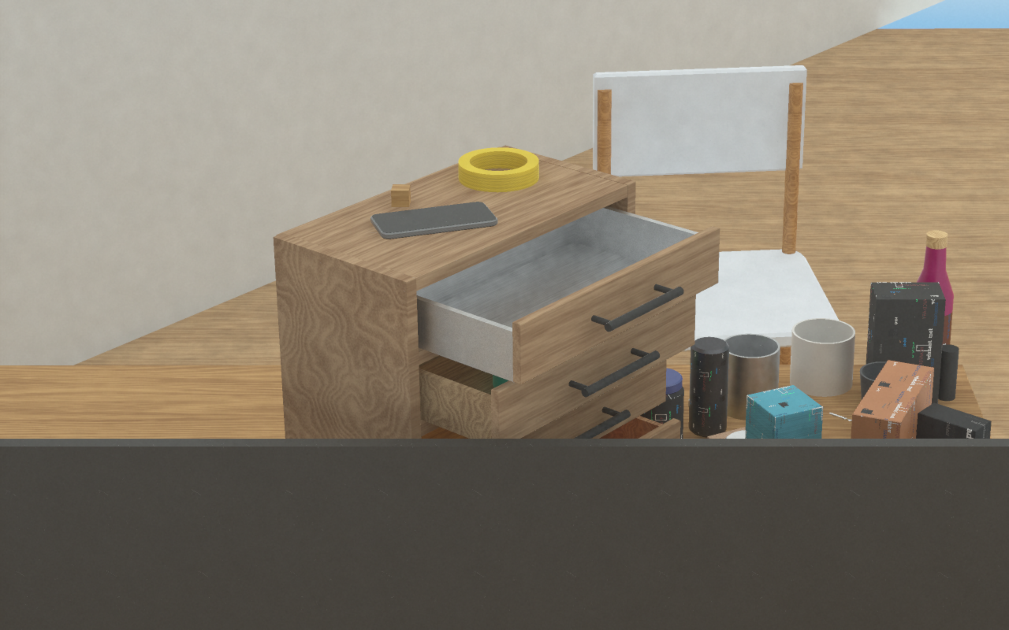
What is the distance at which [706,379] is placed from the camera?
2.999 metres

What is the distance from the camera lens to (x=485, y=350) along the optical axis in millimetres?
2522

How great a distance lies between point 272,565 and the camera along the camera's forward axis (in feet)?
8.528

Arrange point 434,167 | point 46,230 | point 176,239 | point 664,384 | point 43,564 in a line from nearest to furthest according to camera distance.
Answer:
point 43,564 < point 664,384 < point 46,230 < point 176,239 < point 434,167

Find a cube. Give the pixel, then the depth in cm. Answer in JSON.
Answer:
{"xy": [400, 195], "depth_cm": 275.3}

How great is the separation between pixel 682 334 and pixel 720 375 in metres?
0.227

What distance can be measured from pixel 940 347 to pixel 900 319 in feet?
0.242

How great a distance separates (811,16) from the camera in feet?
23.448

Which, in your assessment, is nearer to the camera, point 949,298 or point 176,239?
point 949,298

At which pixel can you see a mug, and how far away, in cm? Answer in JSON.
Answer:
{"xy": [750, 369], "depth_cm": 305.4}

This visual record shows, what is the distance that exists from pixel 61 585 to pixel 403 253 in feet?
1.882

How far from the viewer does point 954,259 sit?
5587 millimetres

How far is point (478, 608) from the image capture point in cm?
261.6

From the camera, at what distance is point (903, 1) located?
7.585 metres

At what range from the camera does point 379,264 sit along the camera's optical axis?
2.587m

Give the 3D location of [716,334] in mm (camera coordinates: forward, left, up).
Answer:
(4066, -395, -36)

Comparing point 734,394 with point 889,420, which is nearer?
point 889,420

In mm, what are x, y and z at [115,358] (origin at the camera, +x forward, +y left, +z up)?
(5095, 910, -102)

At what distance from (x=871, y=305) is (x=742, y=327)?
3.288 feet
